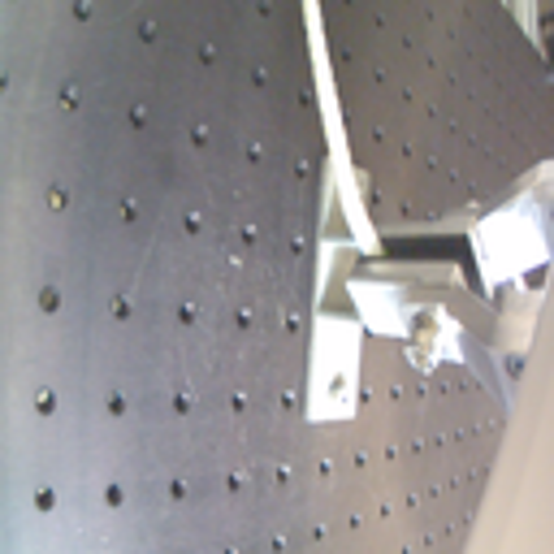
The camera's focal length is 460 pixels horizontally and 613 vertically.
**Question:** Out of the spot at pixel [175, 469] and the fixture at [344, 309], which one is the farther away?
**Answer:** The fixture at [344, 309] is the farther one.

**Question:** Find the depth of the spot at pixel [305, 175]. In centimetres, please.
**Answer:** I'd say 19.7cm.

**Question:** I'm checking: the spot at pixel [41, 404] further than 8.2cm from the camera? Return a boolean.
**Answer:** true

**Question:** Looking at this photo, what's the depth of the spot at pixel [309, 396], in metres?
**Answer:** Approximately 0.195m.

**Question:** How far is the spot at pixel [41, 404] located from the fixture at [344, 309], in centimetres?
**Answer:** Best guess: 11.8cm.

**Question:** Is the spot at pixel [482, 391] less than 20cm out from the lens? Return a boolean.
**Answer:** false

